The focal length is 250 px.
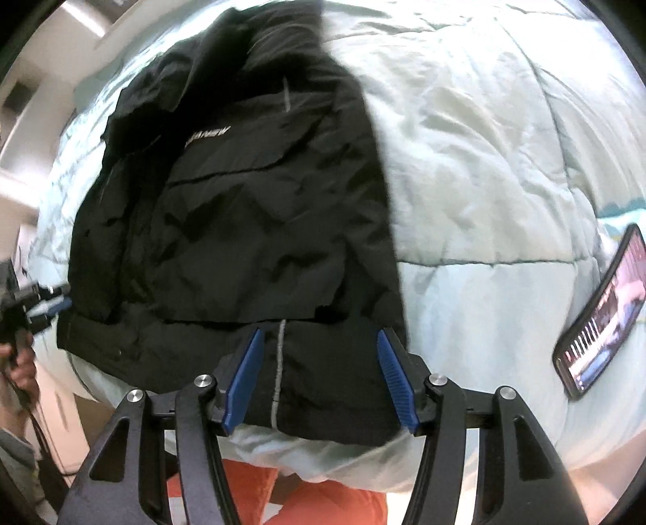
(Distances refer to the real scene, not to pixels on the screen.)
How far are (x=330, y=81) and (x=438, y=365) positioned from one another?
258 millimetres

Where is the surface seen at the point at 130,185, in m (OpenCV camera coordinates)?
(-0.279, -0.119, 0.268)

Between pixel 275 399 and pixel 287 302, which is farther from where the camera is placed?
pixel 287 302

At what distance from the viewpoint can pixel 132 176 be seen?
0.886 ft

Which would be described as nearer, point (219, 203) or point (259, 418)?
point (259, 418)

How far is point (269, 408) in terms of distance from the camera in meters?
0.127

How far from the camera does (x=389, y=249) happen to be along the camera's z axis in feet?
0.452

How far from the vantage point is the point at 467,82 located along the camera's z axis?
162mm

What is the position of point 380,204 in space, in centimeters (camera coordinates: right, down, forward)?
(3.6, -3.9, 14.8)

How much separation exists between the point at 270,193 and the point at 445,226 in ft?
0.444

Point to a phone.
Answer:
(602, 311)

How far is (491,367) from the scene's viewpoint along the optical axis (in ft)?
0.404

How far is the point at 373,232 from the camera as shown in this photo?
142 millimetres

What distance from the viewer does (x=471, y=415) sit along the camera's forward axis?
6.1 centimetres

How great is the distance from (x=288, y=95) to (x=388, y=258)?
20.1 centimetres

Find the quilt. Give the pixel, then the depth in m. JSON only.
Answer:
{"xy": [485, 162], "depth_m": 0.155}

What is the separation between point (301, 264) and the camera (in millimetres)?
164

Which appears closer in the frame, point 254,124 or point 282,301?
point 282,301

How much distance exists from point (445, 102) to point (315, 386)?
250 millimetres
